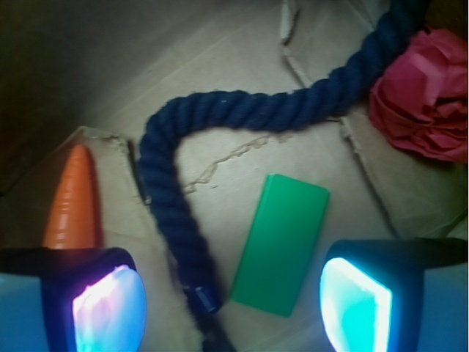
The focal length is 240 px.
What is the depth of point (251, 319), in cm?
12.3
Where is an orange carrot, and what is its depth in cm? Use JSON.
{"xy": [70, 229], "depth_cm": 12.1}
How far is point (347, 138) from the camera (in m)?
0.121
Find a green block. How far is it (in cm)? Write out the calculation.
Location: (272, 269)
Edge pixels: (260, 309), (300, 181)
Span in the image = sqrt((300 - 260)**2 + (309 - 181)**2) = 134 px
Actual span ~ 6.0 cm
Depth = focal length * actual span / span in the image = 240 * 6.0 / 134 = 10.7 cm
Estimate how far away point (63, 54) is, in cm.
11.9
